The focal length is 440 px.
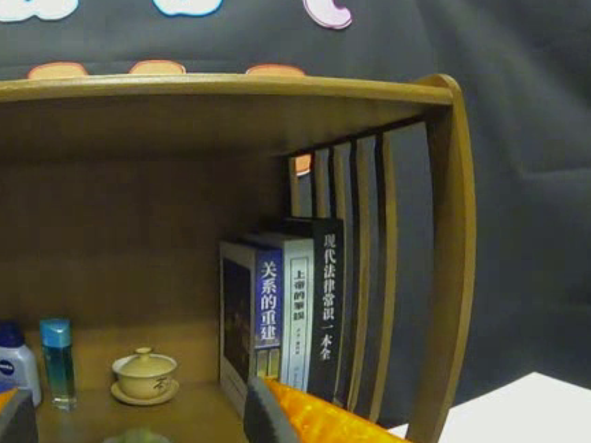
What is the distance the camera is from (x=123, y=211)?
1.788 feet

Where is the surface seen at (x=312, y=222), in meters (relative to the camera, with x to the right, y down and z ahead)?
(0.019, 0.001, 0.465)

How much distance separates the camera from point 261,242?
1.609ft

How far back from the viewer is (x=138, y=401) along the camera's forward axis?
19.29 inches

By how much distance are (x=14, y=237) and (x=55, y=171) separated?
0.117 meters

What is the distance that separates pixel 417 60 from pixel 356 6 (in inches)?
10.75

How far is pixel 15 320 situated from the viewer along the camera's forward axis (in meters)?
0.494

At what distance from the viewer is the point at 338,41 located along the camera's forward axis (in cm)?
120.5

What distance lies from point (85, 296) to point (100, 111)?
14.78 inches

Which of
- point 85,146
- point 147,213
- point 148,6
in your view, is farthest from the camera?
point 148,6

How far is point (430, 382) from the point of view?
1.116 feet

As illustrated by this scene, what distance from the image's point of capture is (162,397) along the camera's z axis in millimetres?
504

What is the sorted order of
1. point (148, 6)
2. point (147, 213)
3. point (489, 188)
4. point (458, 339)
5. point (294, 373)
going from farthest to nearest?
1. point (489, 188)
2. point (148, 6)
3. point (147, 213)
4. point (294, 373)
5. point (458, 339)

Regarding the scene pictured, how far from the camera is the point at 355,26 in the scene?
123.5 centimetres

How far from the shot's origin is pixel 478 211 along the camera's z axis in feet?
3.867

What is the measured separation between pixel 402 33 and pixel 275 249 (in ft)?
3.844

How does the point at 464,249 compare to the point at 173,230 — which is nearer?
the point at 464,249

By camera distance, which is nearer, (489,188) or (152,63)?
(152,63)

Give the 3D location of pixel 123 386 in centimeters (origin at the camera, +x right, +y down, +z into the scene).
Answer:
(-20.0, 24.4, 49.1)

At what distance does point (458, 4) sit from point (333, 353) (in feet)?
4.258

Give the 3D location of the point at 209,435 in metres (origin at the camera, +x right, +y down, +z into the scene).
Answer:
(-0.075, 0.281, 0.444)

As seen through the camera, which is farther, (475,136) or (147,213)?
(475,136)

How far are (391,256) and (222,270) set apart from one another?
252mm
